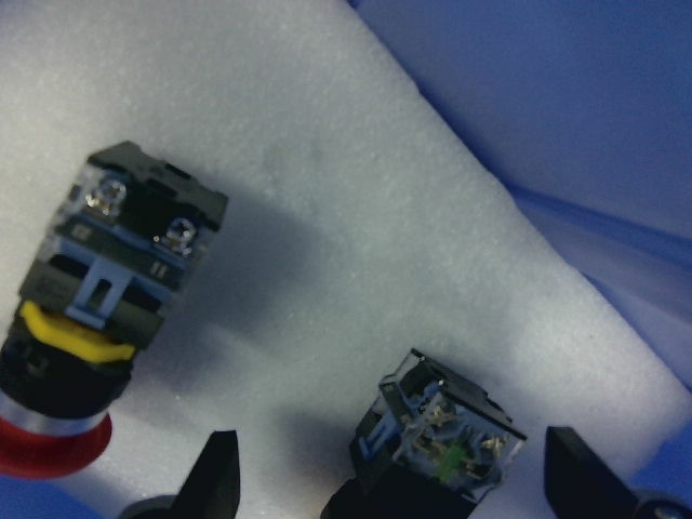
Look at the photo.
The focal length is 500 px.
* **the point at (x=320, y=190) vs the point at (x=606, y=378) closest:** the point at (x=320, y=190)
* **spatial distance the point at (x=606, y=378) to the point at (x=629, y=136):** 0.126 m
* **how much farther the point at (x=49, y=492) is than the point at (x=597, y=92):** 0.082 m
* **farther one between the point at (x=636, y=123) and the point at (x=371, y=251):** the point at (x=371, y=251)
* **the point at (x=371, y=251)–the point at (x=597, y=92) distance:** 0.083 m
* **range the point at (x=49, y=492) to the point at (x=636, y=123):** 0.189 m
